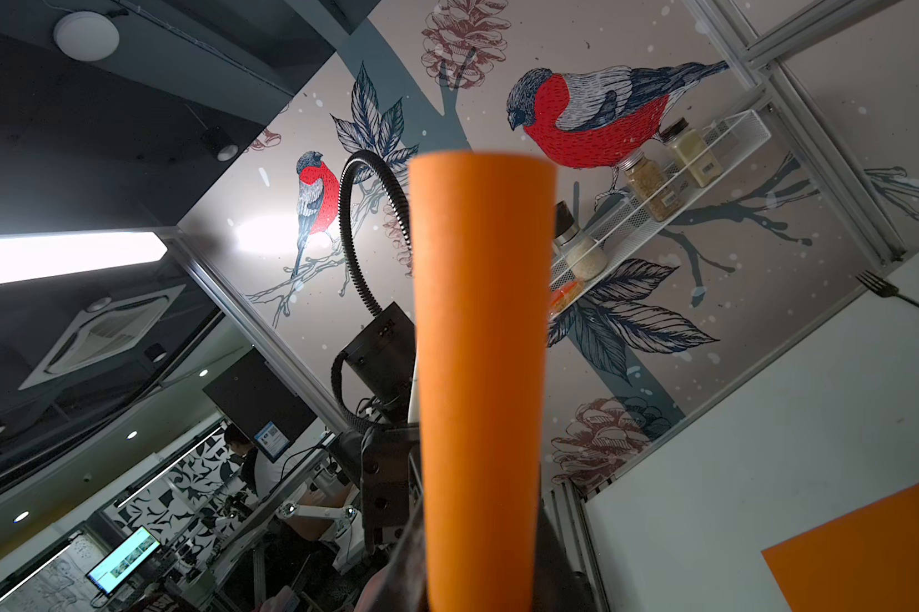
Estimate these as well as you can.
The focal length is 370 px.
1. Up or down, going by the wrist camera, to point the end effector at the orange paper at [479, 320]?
up
